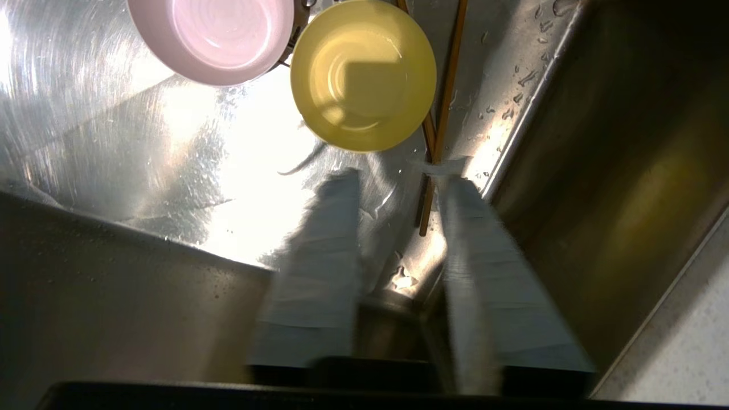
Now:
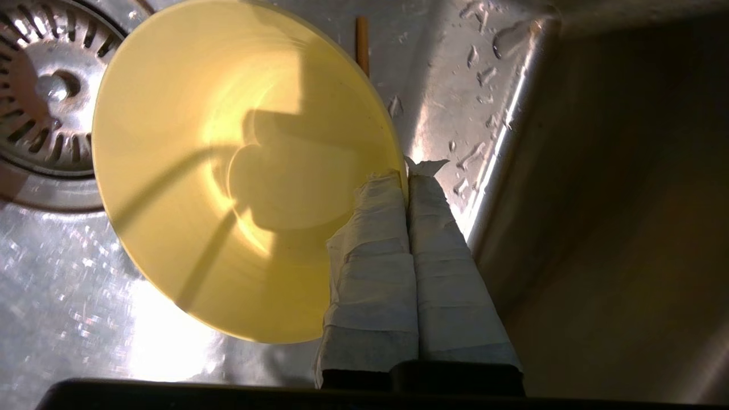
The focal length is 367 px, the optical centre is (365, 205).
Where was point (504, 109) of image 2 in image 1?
[555, 49]
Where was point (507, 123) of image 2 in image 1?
[555, 58]
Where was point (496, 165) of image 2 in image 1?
[543, 85]
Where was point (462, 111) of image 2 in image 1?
[526, 46]
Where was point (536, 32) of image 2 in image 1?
[583, 0]
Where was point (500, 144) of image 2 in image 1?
[548, 71]
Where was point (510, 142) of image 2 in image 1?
[555, 70]
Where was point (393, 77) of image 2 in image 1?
[487, 18]
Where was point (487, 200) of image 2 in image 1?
[534, 108]
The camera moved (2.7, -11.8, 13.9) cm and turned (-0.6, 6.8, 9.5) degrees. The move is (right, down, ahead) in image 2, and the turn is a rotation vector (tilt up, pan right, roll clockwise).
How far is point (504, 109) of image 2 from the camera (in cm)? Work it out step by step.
In image 1: (555, 49)
Lens distortion: small
With the camera's turn undone = (555, 49) rotated by (0.6, -6.8, -9.5) degrees = (477, 27)
Shift in y = 27 - 109 = -82 px
Pixels from centre = 27 - 205 = -178 px
Depth = (focal length * move down - pixels from centre * move ahead) / shift = (367 * (-11.8) - (-178) * 13.9) / (-82) = (-4330.6 - (-2474.2)) / (-82) = -1856.4 / (-82) = 22.6 cm
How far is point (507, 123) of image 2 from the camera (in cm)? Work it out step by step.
In image 1: (555, 58)
Lens distortion: small
With the camera's turn undone = (555, 58) rotated by (0.6, -6.8, -9.5) degrees = (478, 36)
Shift in y = 36 - 123 = -87 px
Pixels from centre = 36 - 205 = -169 px
Depth = (focal length * move down - pixels from centre * move ahead) / shift = (367 * (-11.8) - (-169) * 13.9) / (-87) = (-4330.6 - (-2349.1)) / (-87) = -1981.5 / (-87) = 22.8 cm
